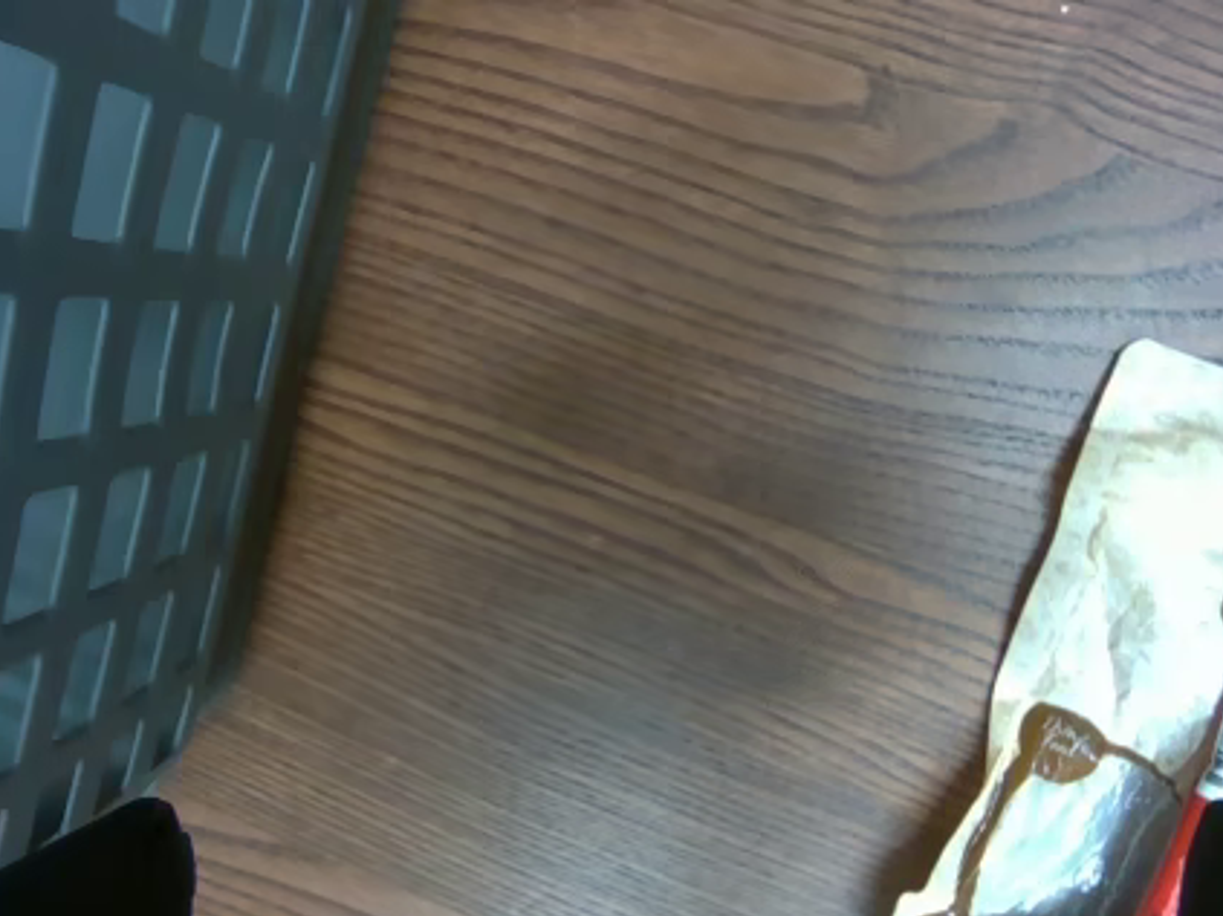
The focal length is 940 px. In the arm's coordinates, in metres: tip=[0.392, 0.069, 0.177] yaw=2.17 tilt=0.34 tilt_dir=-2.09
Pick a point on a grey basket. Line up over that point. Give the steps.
Grey basket: pixel (41, 169)
Where the gripper would land: (764, 548)
Offset right in the picture ≈ -0.100 m
Offset up in the picture ≈ 0.078 m
Picture right, in the arm's axes = (cos(yaw), sin(yaw)) = (cos(2.17), sin(2.17)) = (-0.564, 0.826)
Picture up, in the arm's axes = (-sin(yaw), cos(yaw)) = (-0.826, -0.564)
Move = offset right × picture right + offset up × picture up = -0.100 × (-0.564, 0.826) + 0.078 × (-0.826, -0.564) = (-0.008, -0.127) m
Goal = tip + move = (0.392, 0.069) + (-0.008, -0.127) = (0.384, -0.058) m
Length of the move = √((-0.008)² + (-0.127)²) = 0.127 m
Lined up already (within 0.02 m)? 0.127 ≥ 0.02, so no
